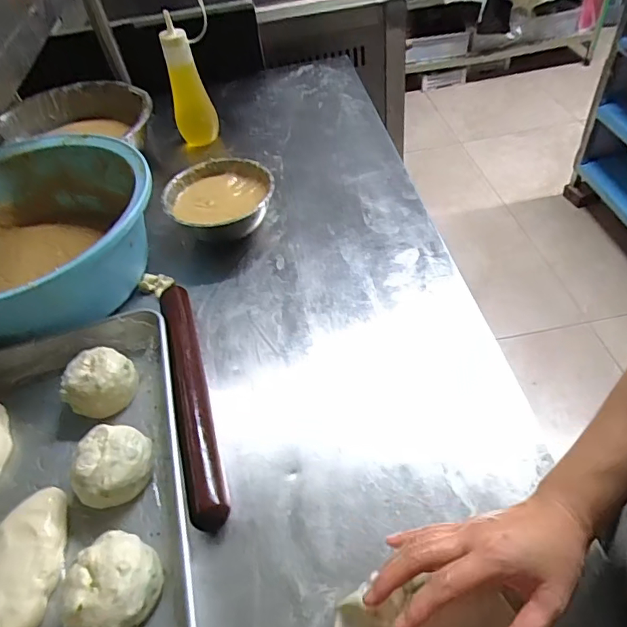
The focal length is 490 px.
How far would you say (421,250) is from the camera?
2.316ft

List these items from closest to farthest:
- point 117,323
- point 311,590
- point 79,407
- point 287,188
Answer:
point 311,590 < point 79,407 < point 117,323 < point 287,188

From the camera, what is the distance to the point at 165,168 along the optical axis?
1.163m

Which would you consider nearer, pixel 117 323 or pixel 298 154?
pixel 117 323

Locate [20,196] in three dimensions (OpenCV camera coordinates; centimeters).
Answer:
(-50.2, -20.0, 84.1)

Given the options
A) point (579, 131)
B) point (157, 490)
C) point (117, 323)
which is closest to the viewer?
point (157, 490)

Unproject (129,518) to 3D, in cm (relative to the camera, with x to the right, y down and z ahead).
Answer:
(-18.4, 20.6, 49.5)

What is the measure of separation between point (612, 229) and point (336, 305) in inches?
67.83

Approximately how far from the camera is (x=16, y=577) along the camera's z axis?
1.449ft

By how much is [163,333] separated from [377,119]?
24.51 inches

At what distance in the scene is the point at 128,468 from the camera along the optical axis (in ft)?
1.592

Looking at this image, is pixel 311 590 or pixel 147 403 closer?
pixel 311 590

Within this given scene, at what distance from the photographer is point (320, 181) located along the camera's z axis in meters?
0.868

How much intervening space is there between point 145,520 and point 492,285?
168.6 cm

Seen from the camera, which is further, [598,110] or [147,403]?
[598,110]

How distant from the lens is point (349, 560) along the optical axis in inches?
17.60

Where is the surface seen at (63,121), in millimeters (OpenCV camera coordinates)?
(-554, -426, 1091)

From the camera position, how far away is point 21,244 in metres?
0.800

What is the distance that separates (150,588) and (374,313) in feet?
1.344

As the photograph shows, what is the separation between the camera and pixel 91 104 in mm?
1052

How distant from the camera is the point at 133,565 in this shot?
0.421 meters

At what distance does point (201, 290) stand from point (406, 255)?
29.8 centimetres

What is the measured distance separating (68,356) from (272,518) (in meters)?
0.346
